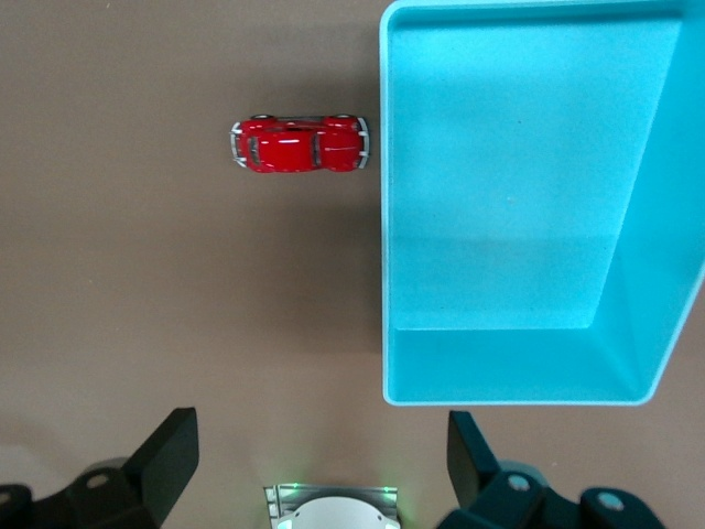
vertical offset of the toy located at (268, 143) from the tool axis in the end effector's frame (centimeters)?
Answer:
13.6 centimeters up
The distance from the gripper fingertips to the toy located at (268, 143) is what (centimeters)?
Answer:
24.3 centimeters
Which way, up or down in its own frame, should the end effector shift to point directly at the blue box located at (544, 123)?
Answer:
up
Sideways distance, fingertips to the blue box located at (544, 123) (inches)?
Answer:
6.9 inches to the right
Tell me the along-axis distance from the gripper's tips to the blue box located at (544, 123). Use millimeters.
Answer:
215 millimeters
